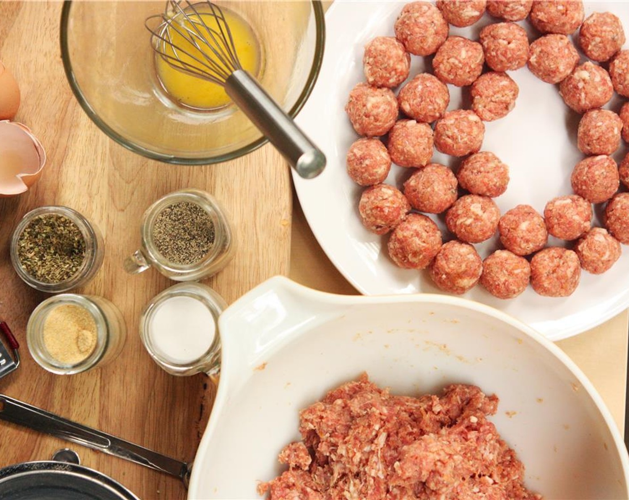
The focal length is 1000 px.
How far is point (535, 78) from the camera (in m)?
0.714
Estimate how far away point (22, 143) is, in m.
0.668
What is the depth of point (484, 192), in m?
0.689
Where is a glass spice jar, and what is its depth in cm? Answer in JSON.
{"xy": [184, 236], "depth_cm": 66.4}
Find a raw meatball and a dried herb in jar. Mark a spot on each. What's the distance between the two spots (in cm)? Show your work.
Raw meatball: pixel (414, 242), depth: about 67.7 cm
Dried herb in jar: pixel (51, 248), depth: about 66.7 cm
Difference across the image: about 24.3 cm
Depth difference = 67.7 - 66.7 = 1.0 cm
Total distance = sqrt(difference across the image^2 + depth difference^2) = sqrt(24.3^2 + 1.0^2) = 24.3 cm
